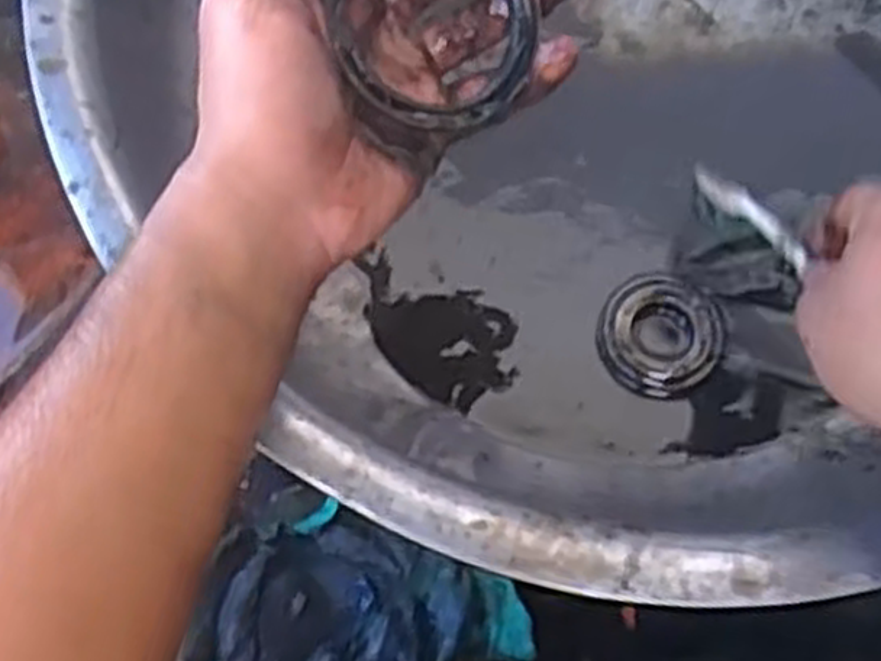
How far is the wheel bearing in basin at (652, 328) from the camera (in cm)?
54.4
